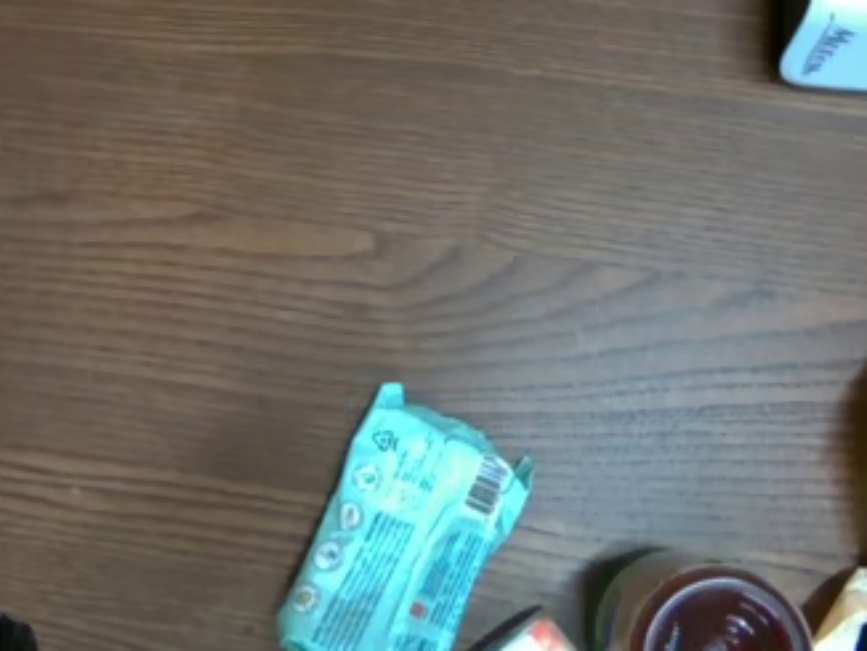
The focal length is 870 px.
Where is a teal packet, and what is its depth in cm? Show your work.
Position in the image: (424, 506)
Edge pixels: (324, 520), (470, 590)
Apparent span = √((470 − 324)² + (590 − 520)²) = 162 px
True span ≈ 6.7 cm
Depth = focal length × true span / apparent span = 870 × 6.7 / 162 = 36.0 cm
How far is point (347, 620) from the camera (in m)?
0.349
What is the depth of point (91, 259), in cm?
40.5
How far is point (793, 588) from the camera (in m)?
0.379
